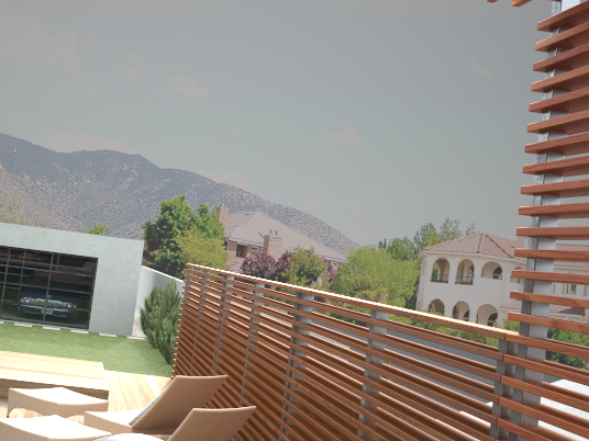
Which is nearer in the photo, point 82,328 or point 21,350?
point 21,350

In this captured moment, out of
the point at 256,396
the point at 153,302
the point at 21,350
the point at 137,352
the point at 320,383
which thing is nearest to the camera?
the point at 320,383

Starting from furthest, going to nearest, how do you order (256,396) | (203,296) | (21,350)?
1. (21,350)
2. (203,296)
3. (256,396)

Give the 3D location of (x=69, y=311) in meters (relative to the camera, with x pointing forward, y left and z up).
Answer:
(27.83, 6.52, -2.64)

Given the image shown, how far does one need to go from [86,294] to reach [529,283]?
25012 millimetres

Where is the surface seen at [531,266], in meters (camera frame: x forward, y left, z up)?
(4.00, -0.93, -0.18)

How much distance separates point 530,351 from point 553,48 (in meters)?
1.22

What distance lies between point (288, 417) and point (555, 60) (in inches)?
163

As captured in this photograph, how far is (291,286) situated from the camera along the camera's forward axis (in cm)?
778

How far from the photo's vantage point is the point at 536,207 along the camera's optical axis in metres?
3.94

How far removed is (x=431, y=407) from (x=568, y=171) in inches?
58.2

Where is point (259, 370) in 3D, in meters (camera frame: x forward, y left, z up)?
(8.54, 0.31, -1.30)

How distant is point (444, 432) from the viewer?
4.63 meters

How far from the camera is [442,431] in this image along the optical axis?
15.3 ft

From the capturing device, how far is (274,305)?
832 cm

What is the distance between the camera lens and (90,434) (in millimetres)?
8104

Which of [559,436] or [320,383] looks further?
[320,383]

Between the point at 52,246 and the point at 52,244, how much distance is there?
6cm

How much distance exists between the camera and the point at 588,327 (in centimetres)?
347

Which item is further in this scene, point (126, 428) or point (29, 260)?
point (29, 260)

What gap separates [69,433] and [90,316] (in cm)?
2017

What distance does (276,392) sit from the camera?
311 inches

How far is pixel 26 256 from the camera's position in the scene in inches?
1085
